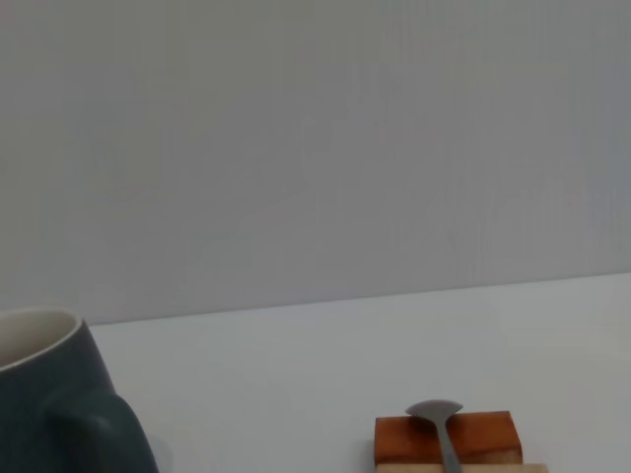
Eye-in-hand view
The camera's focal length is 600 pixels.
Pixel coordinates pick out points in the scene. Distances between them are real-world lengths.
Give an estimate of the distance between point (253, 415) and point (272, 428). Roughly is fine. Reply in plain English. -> The actual distance between point (253, 415) and point (272, 428) is close to 2 cm.
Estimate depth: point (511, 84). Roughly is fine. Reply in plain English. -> In camera coordinates, point (511, 84) has a depth of 44 cm.
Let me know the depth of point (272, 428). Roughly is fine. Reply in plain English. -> Along the camera's viewing axis, point (272, 428) is 32 cm out.
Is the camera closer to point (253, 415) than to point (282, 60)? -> Yes
